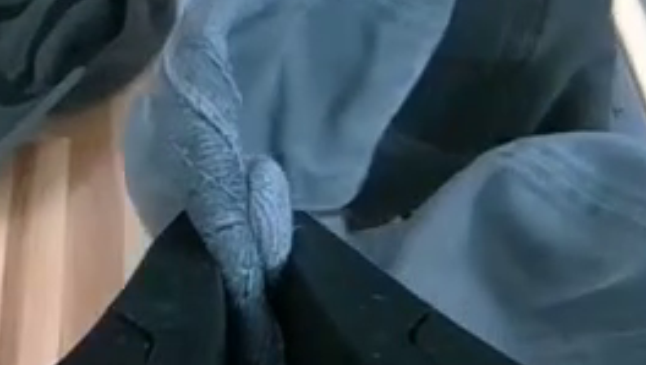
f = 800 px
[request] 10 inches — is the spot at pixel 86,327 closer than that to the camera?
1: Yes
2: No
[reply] 2
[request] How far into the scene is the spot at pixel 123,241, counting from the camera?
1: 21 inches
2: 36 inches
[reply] 1
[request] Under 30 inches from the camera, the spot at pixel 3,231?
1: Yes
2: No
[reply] 1
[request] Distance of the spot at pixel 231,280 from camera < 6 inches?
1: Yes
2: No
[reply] 1
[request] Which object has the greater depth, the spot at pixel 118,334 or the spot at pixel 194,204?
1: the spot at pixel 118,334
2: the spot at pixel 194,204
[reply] 2
